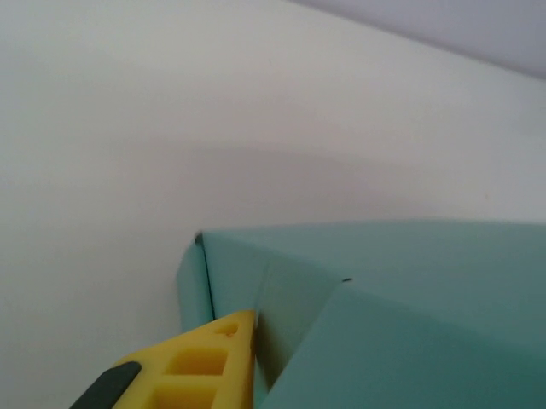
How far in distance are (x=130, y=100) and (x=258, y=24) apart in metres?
0.157

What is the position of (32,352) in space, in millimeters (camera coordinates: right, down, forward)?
(-96, 60, 134)

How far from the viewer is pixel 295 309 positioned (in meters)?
0.079

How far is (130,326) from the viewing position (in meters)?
0.152

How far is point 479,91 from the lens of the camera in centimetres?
42.1

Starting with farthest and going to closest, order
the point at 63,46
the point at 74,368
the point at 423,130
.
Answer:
the point at 423,130 → the point at 63,46 → the point at 74,368

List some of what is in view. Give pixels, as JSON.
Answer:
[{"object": "card", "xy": [410, 323]}]

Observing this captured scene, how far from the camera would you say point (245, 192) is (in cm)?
21.2

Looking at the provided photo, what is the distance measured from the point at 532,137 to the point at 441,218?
261mm

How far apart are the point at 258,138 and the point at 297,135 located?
0.034 metres

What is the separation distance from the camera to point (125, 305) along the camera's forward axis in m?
0.155

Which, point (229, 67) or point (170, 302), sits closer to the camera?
point (170, 302)

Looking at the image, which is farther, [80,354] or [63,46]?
[63,46]

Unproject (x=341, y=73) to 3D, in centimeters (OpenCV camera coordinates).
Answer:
(6.9, -12.6, 32.0)

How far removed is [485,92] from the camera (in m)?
0.427

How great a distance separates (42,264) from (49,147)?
6.5cm

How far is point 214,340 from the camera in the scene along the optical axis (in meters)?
0.073

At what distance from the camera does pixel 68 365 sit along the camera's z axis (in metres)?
0.137
